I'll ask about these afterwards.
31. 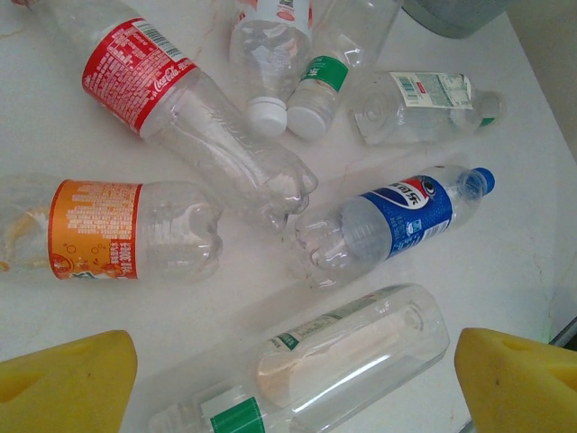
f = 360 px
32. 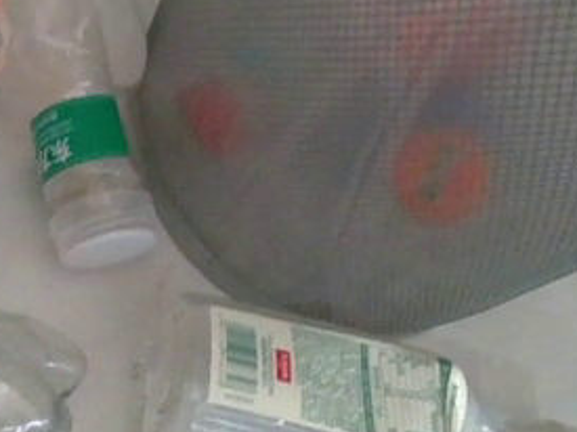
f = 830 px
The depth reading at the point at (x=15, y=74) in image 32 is 315mm.
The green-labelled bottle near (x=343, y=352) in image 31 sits 229mm from the camera.
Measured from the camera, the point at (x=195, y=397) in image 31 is 220mm away.
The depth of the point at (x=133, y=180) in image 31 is 251mm.
